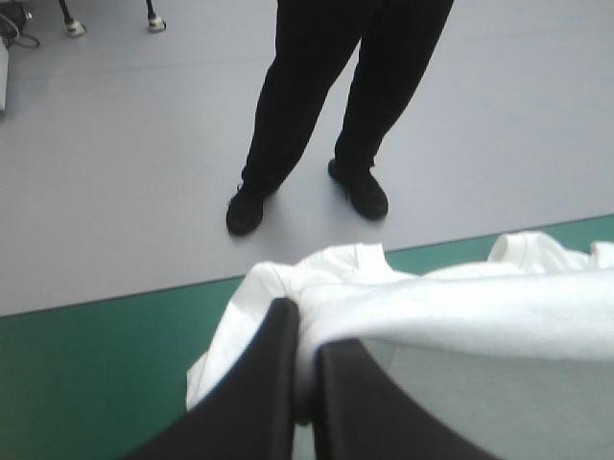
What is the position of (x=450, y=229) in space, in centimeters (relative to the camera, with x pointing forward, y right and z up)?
(144.2, 44.6, -7.0)

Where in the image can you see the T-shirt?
(460, 307)

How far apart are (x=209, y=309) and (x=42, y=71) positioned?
6.544 ft

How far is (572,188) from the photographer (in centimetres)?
155.6

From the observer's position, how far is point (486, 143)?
1.699m

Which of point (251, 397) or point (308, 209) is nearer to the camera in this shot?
point (251, 397)

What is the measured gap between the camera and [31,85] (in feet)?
6.371

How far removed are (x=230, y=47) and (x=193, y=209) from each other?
3.248ft

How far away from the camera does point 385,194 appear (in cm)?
147.2

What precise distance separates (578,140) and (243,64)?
1.370 metres

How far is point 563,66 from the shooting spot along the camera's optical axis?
201.5cm

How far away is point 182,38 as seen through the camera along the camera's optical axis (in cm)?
222.9

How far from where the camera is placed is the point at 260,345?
0.298ft

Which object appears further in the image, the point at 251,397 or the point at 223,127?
the point at 223,127

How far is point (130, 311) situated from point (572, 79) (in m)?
2.077

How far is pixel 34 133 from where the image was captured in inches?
69.05

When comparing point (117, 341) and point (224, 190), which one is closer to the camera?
point (117, 341)

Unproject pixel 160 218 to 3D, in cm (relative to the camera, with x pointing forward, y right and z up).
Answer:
(151.8, -45.5, -3.7)
